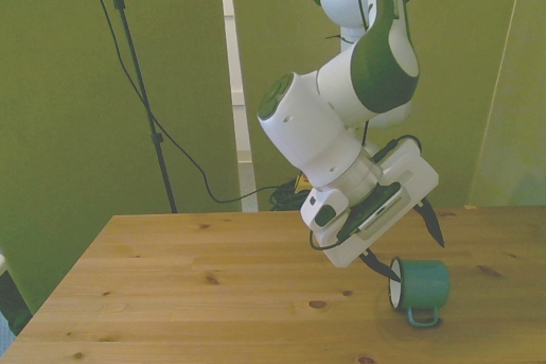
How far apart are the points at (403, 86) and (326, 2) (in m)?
0.266
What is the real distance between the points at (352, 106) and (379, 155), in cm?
7.9
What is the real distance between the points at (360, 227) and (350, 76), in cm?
20.6
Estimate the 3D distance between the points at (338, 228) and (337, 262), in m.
0.053
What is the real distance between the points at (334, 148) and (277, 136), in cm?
7.4
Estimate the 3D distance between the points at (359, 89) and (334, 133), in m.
0.062
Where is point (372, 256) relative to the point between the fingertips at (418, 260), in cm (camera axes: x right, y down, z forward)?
-7.9, -0.8, -3.1
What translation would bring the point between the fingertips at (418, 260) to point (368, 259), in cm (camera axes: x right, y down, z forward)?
-8.5, -0.3, -3.0
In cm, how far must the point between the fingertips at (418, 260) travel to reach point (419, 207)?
9.6
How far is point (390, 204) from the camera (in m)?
0.598
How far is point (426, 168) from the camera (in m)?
0.585
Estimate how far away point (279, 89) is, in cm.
51.1
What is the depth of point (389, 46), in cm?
49.4
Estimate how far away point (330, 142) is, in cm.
52.3
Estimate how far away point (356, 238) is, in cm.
61.1
